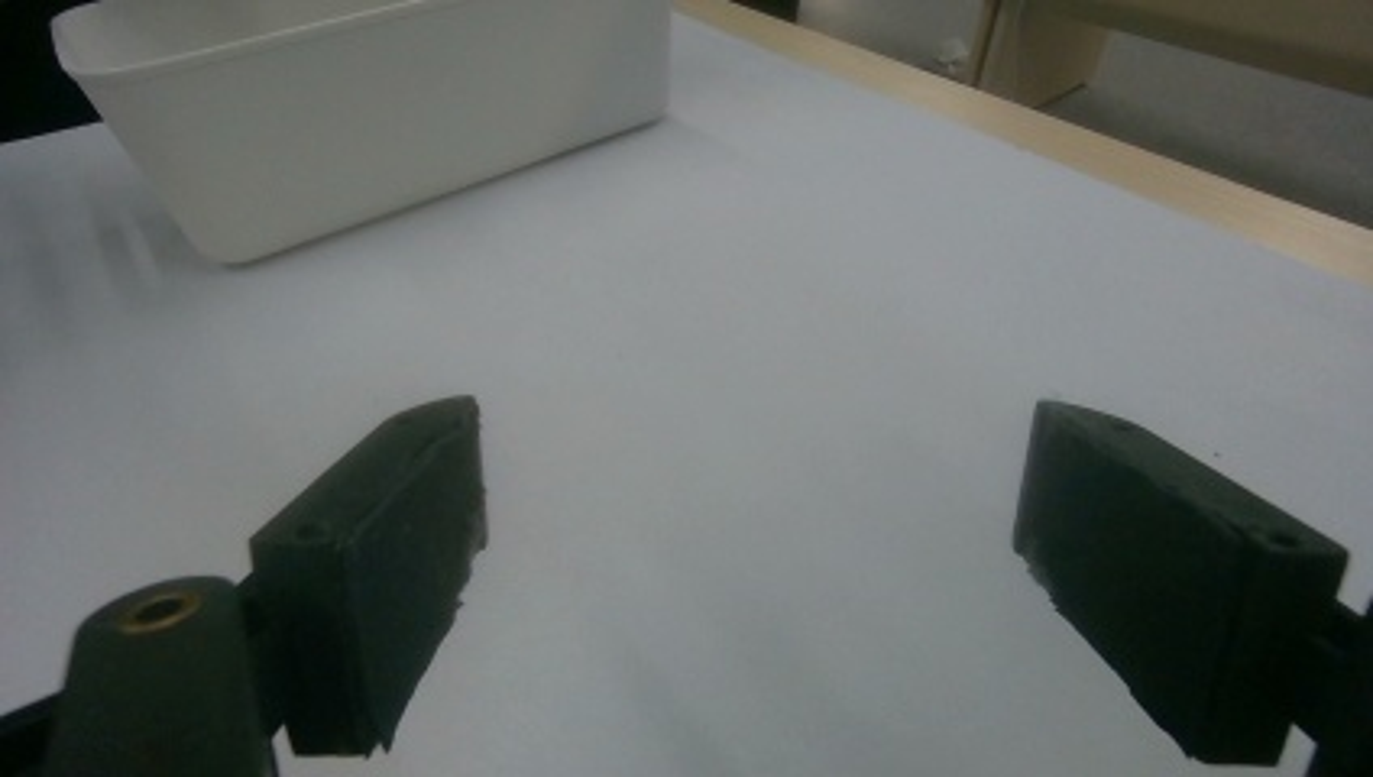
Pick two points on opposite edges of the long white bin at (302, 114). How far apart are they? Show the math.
Physical span ≈ 23.1 cm
Edge pixels: (114, 131), (620, 131)
Span in pixels = 620 - 114 = 506 px
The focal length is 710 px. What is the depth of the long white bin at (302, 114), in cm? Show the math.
Depth = focal length · physical span / span in pixels = 710 · 23.1 / 506 = 32.4 cm
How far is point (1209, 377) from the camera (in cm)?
26.4
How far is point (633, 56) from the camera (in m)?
0.380
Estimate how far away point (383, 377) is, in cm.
27.6
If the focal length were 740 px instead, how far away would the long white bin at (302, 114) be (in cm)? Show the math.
Depth = focal length · physical span / span in pixels = 740 · 23.1 / 506 = 33.8 cm
